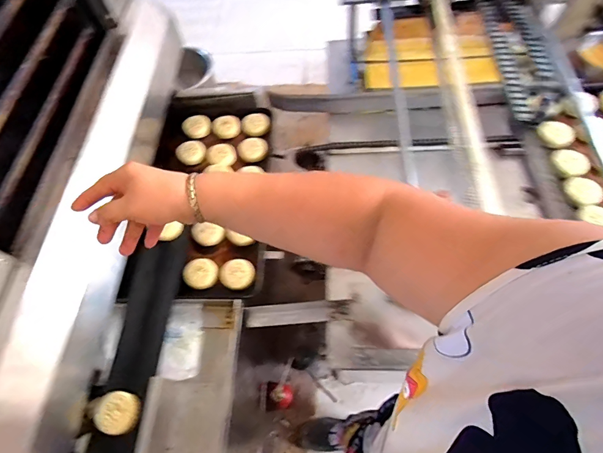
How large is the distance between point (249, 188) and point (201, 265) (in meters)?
0.538

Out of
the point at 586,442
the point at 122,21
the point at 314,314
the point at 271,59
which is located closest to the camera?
the point at 586,442

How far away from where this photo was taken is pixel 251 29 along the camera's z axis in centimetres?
251.9

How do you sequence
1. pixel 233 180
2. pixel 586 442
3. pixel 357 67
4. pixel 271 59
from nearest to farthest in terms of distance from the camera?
1. pixel 586 442
2. pixel 233 180
3. pixel 357 67
4. pixel 271 59

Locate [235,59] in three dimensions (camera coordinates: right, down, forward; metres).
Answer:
(-0.429, -1.087, 2.377)

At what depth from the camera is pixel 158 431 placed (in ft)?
2.391

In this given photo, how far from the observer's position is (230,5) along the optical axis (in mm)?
2475

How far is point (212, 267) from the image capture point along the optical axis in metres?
0.877

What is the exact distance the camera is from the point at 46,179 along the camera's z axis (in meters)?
0.720

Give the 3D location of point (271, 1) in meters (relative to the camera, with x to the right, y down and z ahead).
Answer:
(-0.192, -1.427, 2.313)

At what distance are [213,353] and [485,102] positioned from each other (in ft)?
3.361

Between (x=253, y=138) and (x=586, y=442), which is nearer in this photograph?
(x=586, y=442)

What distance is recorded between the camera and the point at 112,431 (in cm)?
66.1

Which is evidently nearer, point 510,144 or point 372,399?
point 510,144

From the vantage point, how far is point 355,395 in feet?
4.251

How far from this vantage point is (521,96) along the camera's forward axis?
0.772 meters

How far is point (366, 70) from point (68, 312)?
969 mm

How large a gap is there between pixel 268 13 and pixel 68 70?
6.288 feet

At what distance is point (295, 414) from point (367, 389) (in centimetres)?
27.3

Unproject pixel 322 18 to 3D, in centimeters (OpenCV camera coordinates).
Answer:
(12.5, -123.6, 216.1)

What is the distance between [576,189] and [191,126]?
3.420ft

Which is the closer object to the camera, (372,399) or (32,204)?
(32,204)

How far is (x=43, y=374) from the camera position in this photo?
596mm
